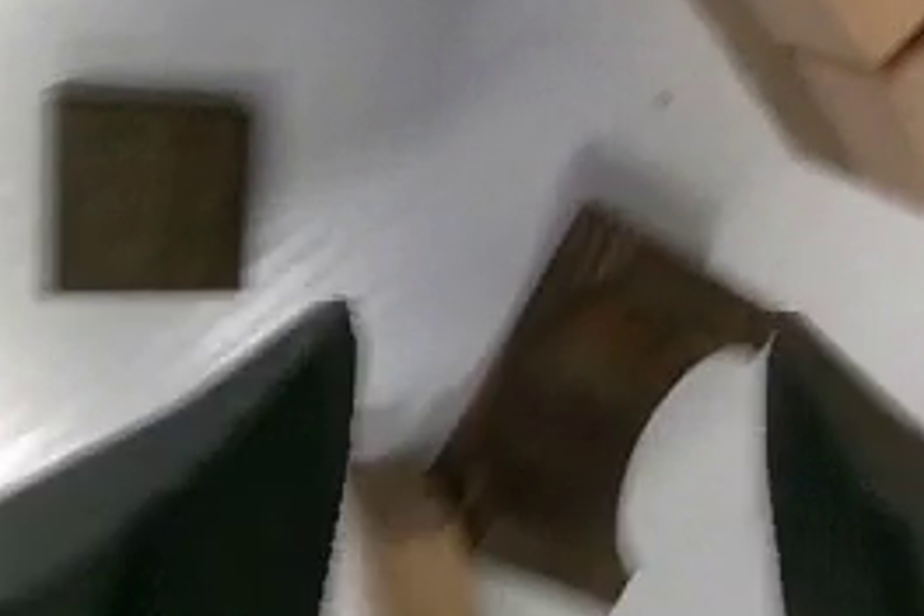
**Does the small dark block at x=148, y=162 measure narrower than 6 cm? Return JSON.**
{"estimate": true}

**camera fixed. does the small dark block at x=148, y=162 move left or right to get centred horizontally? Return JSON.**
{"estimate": "right"}

